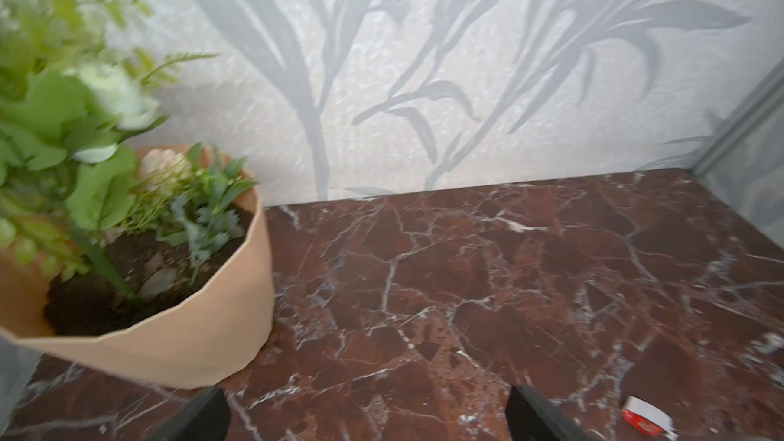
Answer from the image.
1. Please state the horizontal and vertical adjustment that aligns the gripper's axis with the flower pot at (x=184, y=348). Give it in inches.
5.6 to the left and 3.4 down
